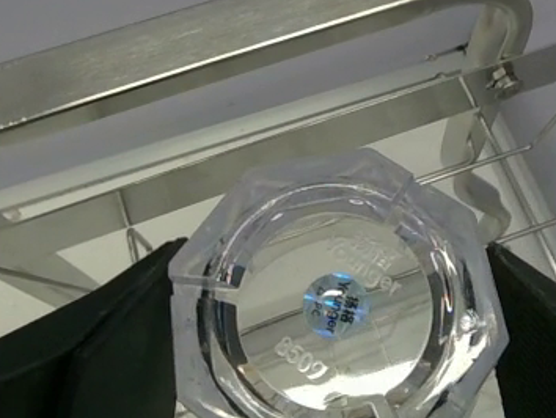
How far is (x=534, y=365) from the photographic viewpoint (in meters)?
0.108

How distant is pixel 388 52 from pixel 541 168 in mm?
189

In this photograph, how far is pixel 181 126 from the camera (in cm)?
61.8

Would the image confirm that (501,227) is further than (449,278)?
Yes

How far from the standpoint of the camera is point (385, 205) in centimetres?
13.2

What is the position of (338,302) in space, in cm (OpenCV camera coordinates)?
(1.3, 1.9, 12.9)

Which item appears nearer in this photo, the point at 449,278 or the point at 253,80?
the point at 449,278

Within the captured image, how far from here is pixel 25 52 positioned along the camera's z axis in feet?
1.552

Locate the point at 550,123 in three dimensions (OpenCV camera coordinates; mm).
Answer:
(234, -73, 507)

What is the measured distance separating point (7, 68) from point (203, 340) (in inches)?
3.52

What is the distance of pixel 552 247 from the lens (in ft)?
1.802

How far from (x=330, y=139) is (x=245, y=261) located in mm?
89

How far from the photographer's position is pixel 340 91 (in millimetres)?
630

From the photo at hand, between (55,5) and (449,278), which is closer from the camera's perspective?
(449,278)

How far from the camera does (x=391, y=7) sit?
159 mm

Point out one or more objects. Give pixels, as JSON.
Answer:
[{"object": "clear glass tumbler", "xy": [336, 315]}]

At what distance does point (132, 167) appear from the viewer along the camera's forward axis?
2.026ft

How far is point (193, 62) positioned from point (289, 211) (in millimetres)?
50
